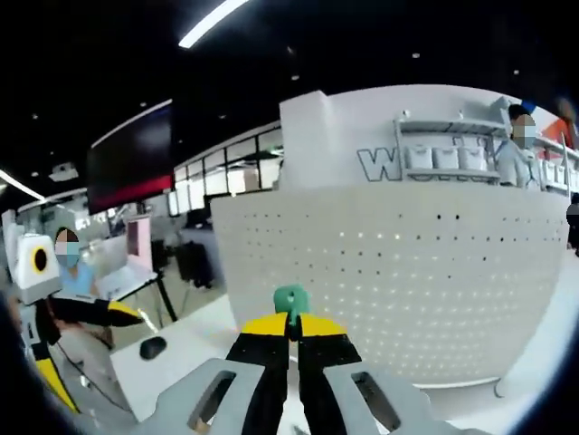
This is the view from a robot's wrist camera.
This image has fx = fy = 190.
Q: Guess how far the point at (298, 236) is from the lens.
A: ~0.29 metres.
Q: Along the viewing direction, how far away is the point at (237, 274)?
A: ~0.40 metres.
Q: Estimate the distance that separates the point at (285, 149) and the point at (356, 171).
A: ~1.13 metres.
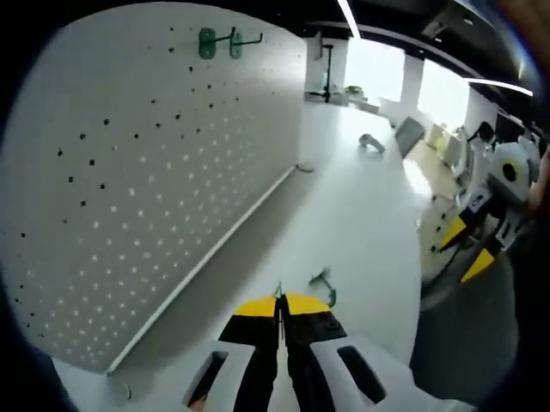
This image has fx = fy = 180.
Q: Guess how far the point at (433, 233) is from the lens.
A: ~1.55 metres.
Q: Along the viewing direction, how far away is the point at (392, 294)?
A: ~0.24 metres.
Q: Estimate the distance that separates the point at (392, 294) and the point at (243, 174).
A: ~0.34 metres.
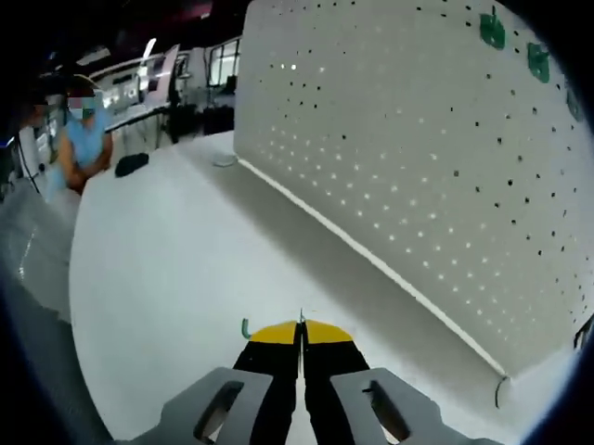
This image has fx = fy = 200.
Q: Guess how far the point at (383, 143) is from the lens.
A: ~0.18 metres.
Q: Along the viewing direction, how far away is the point at (367, 345)?
A: ~0.16 metres.
Q: Estimate the distance that separates the point at (222, 174) and the point at (367, 345).
A: ~0.36 metres.
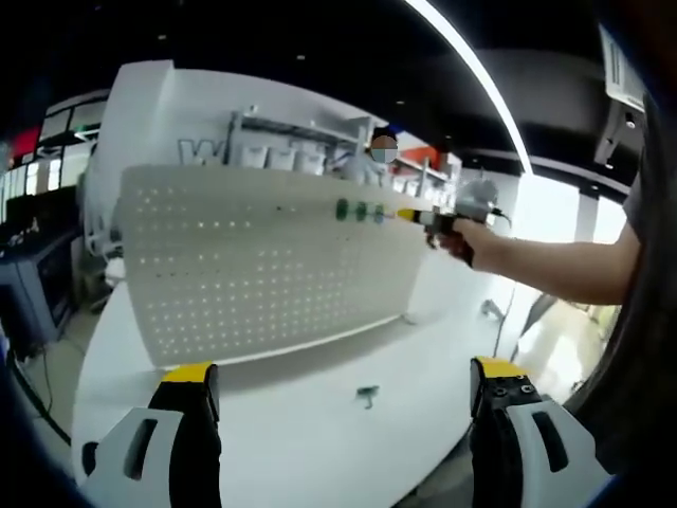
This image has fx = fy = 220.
Q: Guess how far the point at (467, 109) is from the lens.
A: ~2.44 metres.
Q: Along the viewing direction, how far away is the point at (304, 127)?
A: ~2.19 metres.
Q: Estimate the distance that separates the point at (520, 302) and the point at (304, 127).
A: ~2.54 metres.
